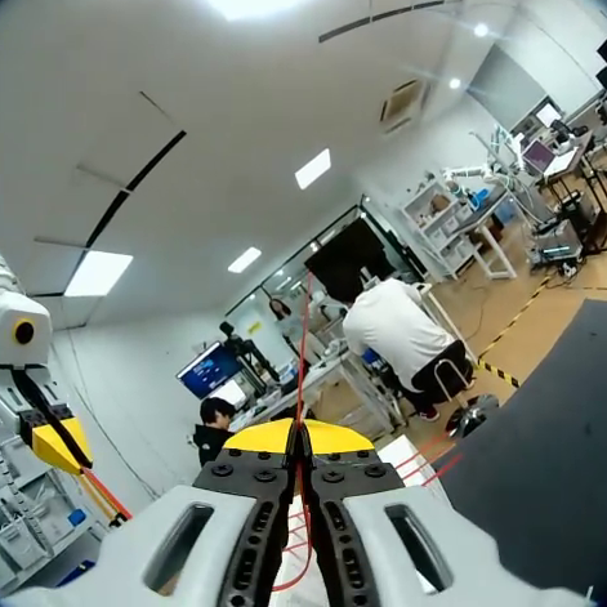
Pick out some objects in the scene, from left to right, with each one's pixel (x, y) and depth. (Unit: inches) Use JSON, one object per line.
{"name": "ceiling light panel", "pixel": [98, 272], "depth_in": 79.1}
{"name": "computer monitor", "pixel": [217, 365], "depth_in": 95.8}
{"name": "ceiling light panel", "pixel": [251, 254], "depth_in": 187.4}
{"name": "ceiling light panel", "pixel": [320, 164], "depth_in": 135.1}

